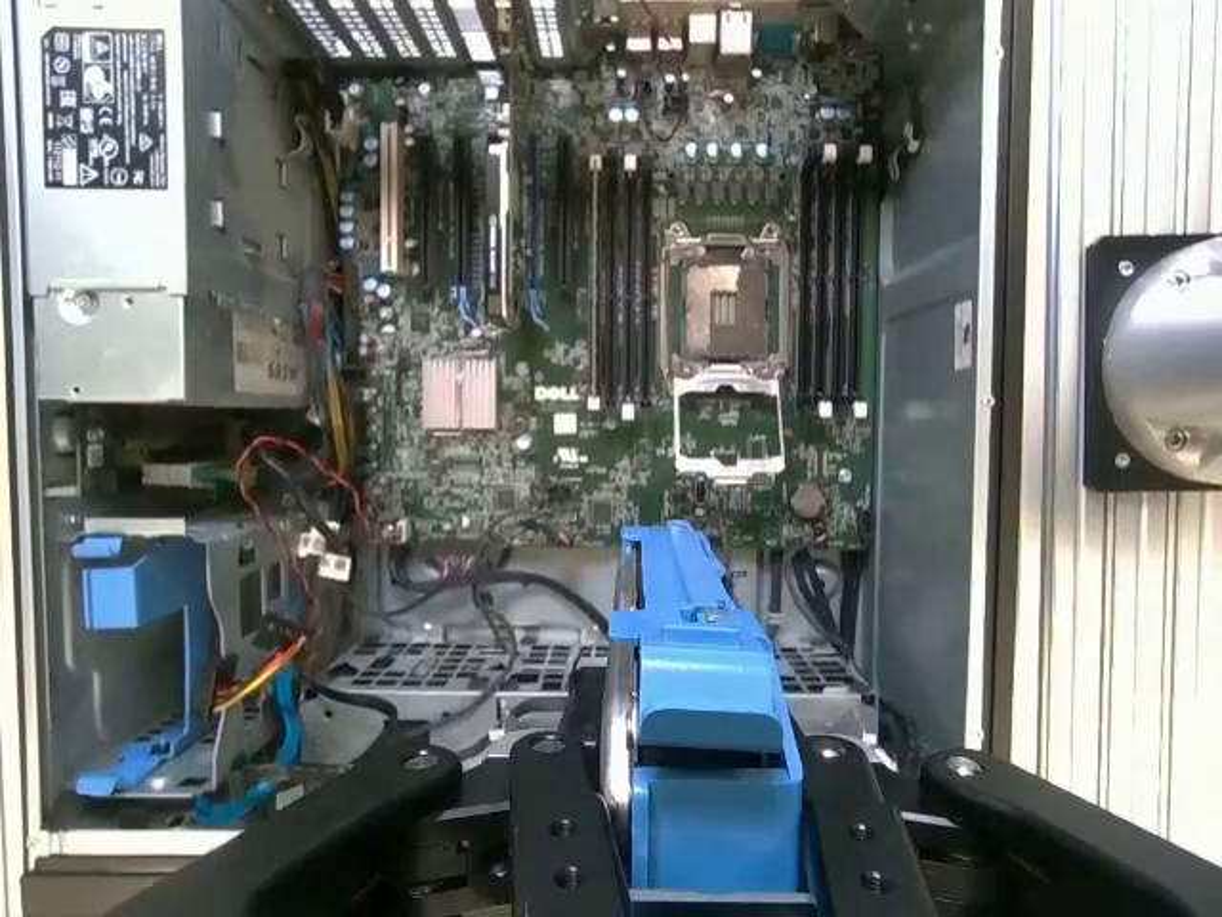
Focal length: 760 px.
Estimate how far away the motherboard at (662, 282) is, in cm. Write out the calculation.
Actual span: about 31.4 cm
Opposite edges: (353, 279), (874, 285)
Apparent span = sqrt((874 - 353)^2 + (285 - 279)^2) = 521 px
Depth = focal length * actual span / apparent span = 760 * 31.4 / 521 = 45.8 cm
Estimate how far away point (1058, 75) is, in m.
0.466
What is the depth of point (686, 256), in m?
0.451
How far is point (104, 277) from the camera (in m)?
0.310
